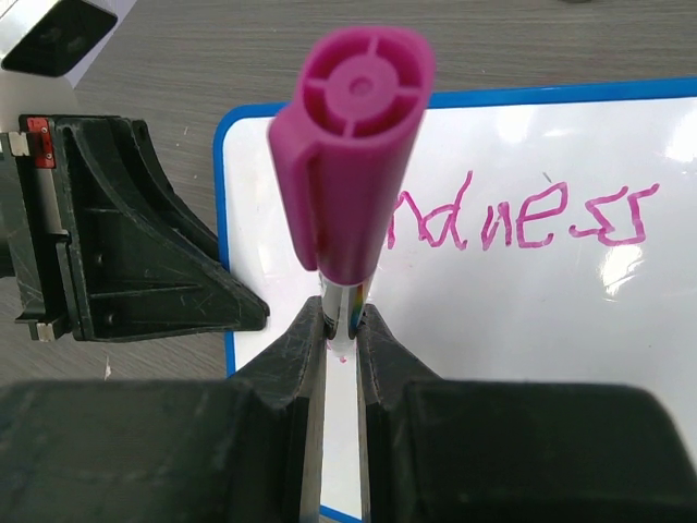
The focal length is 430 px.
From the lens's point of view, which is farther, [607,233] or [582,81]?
[582,81]

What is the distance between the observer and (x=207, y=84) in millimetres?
452

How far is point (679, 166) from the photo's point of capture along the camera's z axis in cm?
13.1

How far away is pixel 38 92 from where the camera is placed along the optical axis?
0.594 ft

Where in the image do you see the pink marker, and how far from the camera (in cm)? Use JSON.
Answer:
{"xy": [354, 143], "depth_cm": 4.5}

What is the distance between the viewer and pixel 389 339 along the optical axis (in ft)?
0.350

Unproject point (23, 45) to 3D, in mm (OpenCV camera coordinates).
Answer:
(-128, -84, 165)

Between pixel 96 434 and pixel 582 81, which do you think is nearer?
pixel 96 434

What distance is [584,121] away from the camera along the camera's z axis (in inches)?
5.49

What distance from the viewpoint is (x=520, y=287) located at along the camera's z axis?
0.159 metres

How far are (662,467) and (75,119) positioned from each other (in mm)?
203

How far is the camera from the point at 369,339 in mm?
106

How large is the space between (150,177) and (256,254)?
0.218 ft

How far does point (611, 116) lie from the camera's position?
0.136 meters

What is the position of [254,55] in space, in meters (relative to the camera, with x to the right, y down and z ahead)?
(-0.100, -0.216, 0.444)

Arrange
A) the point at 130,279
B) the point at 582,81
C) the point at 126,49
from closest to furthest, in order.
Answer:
the point at 130,279, the point at 582,81, the point at 126,49

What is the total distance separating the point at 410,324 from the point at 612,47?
0.274 meters

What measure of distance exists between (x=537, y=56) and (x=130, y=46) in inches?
19.41
